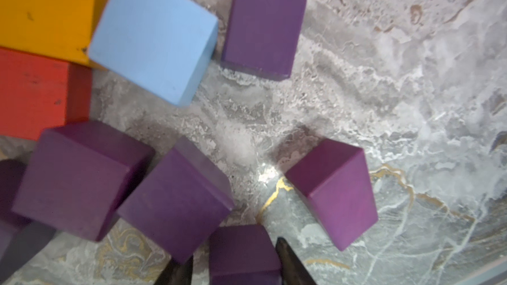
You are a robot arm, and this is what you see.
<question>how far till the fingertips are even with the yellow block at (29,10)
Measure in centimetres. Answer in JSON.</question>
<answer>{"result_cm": 1.6}</answer>
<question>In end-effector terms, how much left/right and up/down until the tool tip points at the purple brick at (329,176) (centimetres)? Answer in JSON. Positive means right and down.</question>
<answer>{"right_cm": 3.8, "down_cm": -4.0}</answer>
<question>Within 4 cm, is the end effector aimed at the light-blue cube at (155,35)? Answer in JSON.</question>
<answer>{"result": false}</answer>
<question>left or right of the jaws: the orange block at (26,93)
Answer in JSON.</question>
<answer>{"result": "left"}</answer>
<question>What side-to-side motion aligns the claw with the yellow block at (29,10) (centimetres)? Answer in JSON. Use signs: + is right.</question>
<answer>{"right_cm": -7.1}</answer>
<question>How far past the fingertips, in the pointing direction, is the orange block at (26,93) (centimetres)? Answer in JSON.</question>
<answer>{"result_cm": 0.7}</answer>
